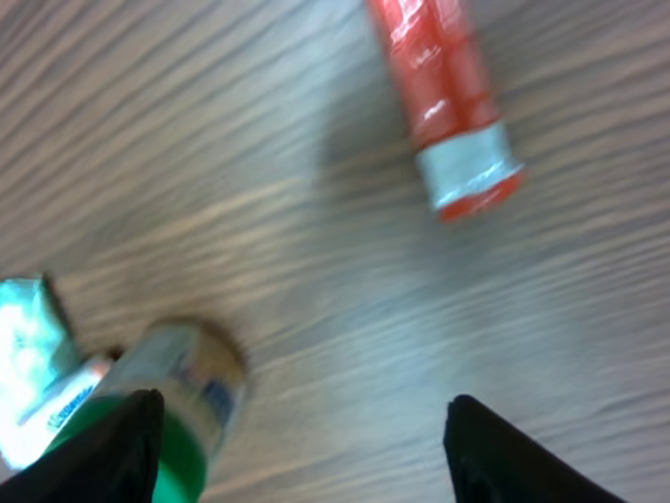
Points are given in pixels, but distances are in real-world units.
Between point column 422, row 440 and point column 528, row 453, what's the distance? 20.3 cm
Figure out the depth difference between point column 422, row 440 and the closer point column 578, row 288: 4.9 cm
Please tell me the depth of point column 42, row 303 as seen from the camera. 23.2 cm
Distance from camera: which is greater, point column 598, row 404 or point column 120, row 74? point column 598, row 404
